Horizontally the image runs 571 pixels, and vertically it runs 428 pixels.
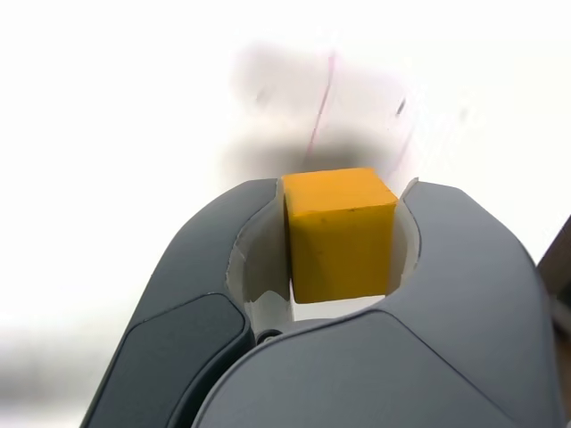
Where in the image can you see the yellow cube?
[341,233]

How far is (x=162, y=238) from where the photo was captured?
246 mm

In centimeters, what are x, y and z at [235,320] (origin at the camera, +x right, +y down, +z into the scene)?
(-0.9, 2.1, 6.9)

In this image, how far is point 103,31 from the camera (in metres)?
0.18

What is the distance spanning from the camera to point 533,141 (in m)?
0.24

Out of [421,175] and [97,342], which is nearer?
[421,175]

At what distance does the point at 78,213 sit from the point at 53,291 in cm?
7.4

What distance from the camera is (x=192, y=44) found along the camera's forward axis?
0.19 meters

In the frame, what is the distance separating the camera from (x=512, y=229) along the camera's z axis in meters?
0.27

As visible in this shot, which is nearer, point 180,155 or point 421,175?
point 180,155

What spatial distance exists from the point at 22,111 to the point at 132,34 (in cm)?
7.9

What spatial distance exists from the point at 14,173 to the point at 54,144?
0.03m

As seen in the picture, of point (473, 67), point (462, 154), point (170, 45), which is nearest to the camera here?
point (170, 45)

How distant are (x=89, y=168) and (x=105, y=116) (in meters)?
0.04

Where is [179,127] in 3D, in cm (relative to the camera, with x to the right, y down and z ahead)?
(-6.2, -5.2, 21.0)

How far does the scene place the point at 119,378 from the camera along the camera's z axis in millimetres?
61

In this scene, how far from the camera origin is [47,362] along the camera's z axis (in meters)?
0.29

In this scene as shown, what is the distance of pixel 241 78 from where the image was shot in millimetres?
200
